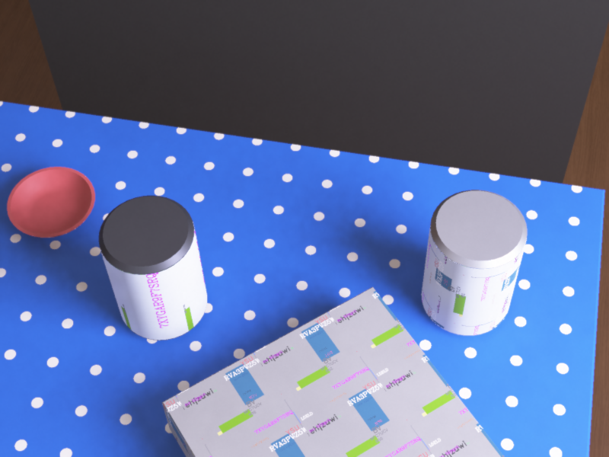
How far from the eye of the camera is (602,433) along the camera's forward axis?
1.813 m

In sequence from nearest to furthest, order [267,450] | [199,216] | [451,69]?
1. [267,450]
2. [199,216]
3. [451,69]

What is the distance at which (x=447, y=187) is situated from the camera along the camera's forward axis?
3.211 feet

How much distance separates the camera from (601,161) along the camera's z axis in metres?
2.150

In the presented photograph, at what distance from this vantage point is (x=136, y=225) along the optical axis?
0.827 metres

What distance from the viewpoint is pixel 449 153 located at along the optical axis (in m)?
1.493

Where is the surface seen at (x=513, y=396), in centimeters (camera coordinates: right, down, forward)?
(16.7, 13.4, 85.7)

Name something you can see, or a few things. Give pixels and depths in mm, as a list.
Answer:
- can (154, 266): 806 mm

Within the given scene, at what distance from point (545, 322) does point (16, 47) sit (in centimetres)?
176.3

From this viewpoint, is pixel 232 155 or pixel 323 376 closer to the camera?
pixel 323 376

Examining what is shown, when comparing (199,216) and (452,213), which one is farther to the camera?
(199,216)

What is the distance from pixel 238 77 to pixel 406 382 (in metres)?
0.737

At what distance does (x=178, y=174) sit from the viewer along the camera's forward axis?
0.995m

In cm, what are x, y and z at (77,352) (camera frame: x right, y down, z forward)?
(-18.9, 10.3, 88.9)

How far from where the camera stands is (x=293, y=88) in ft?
4.758

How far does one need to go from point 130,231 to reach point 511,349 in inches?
12.76

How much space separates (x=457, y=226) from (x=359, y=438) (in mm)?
176

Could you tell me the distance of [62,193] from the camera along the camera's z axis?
3.214 feet
